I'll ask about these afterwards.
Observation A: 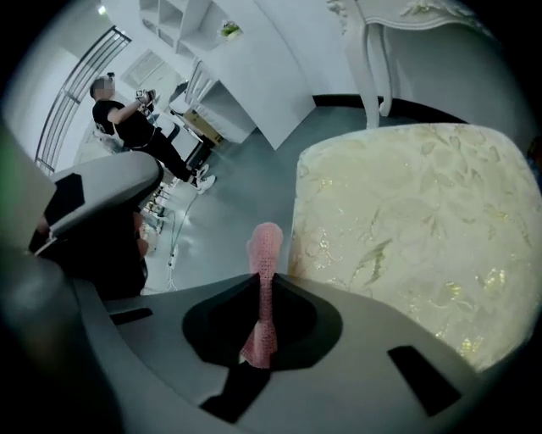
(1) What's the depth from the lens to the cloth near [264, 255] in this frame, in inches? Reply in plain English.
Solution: Its depth is about 4.0 in.
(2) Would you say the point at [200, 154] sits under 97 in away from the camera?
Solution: yes
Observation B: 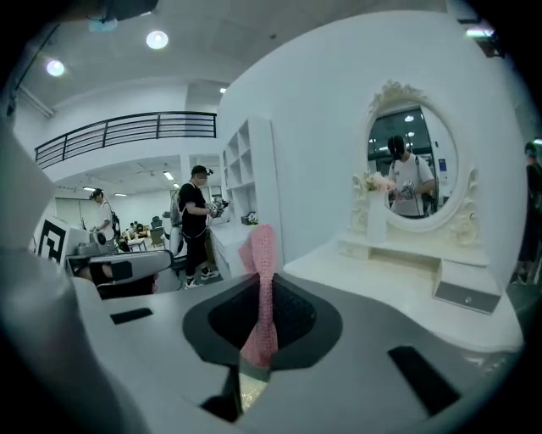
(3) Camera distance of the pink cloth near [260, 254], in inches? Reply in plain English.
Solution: Approximately 4.0 in.
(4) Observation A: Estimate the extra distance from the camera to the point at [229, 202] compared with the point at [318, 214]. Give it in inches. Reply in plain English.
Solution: The point at [229, 202] sits 33.9 in further back.
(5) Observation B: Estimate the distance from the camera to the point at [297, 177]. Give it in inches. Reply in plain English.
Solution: Looks like 39.8 in.
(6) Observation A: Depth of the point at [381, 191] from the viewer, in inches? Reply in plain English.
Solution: It's about 3.1 in away.
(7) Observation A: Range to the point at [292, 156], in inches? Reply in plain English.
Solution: Maybe 30.9 in.
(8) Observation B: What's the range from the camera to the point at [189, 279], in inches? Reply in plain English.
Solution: I'd estimate 59.6 in.
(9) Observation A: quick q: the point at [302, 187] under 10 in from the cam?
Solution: yes
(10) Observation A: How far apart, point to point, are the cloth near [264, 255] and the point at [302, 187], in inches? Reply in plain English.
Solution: That's roughly 3.0 in.
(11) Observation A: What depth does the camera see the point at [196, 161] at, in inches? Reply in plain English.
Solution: The point at [196, 161] sits about 68.6 in away.
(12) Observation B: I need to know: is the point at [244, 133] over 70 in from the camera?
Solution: no
